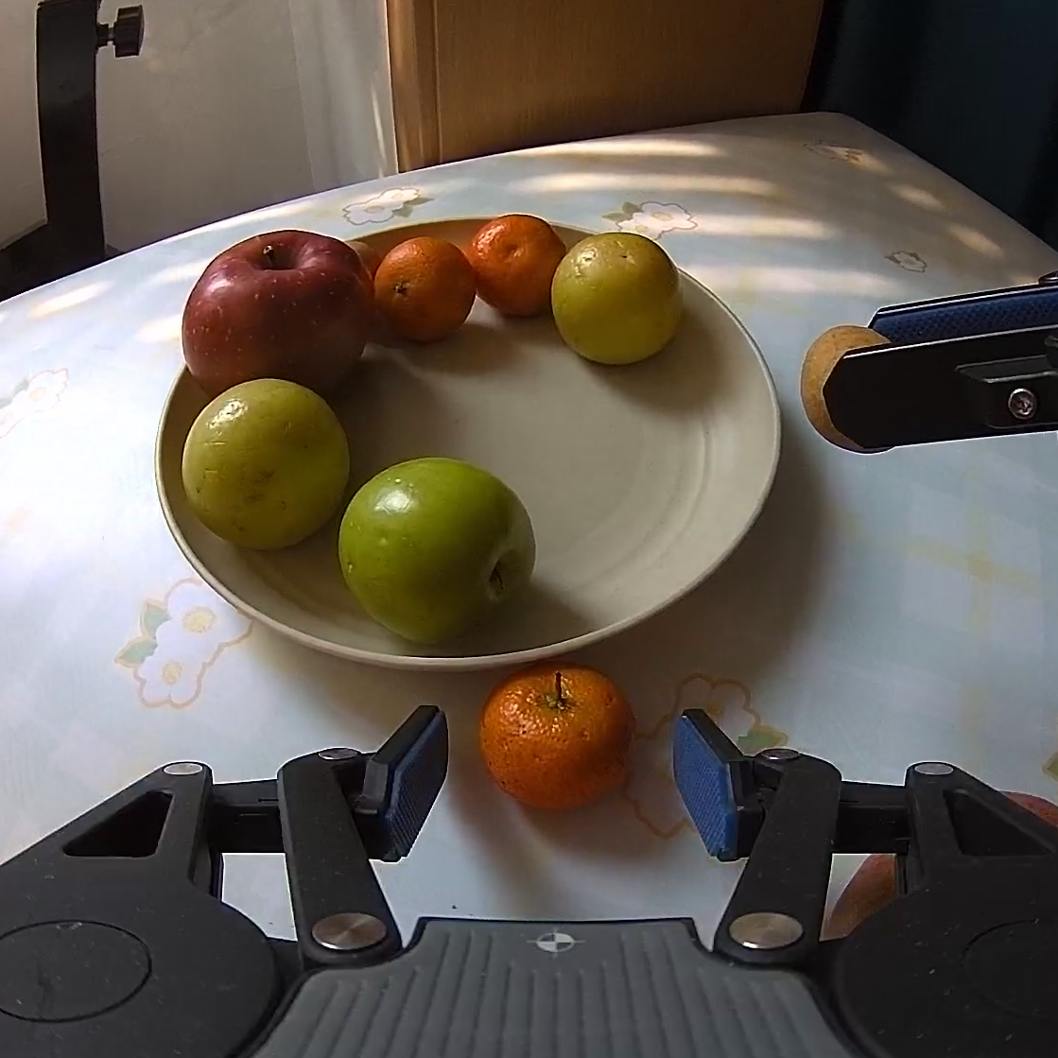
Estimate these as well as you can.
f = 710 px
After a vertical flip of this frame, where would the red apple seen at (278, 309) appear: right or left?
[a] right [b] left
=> b
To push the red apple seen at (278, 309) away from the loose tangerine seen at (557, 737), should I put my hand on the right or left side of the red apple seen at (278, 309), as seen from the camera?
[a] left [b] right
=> b
